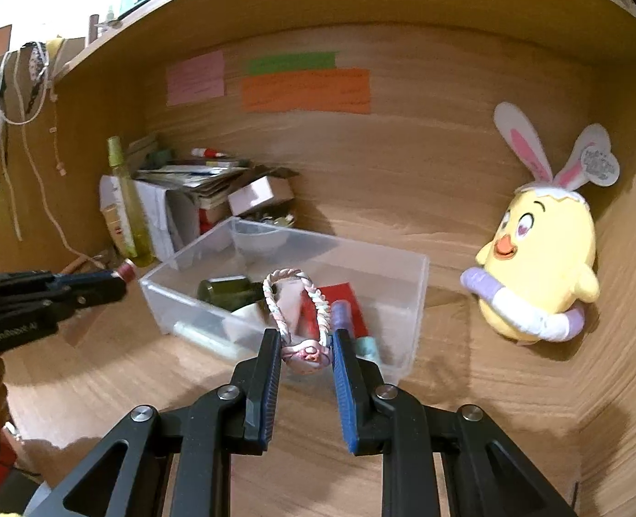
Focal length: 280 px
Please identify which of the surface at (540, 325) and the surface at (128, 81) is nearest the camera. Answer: The surface at (540, 325)
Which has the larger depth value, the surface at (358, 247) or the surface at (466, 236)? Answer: The surface at (466, 236)
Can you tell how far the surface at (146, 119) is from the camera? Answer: About 18.8 inches
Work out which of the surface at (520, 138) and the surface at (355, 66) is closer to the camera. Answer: The surface at (520, 138)
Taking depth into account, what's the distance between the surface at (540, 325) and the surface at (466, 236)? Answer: About 8.0 inches
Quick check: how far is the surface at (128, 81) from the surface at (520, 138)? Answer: About 27.0 inches
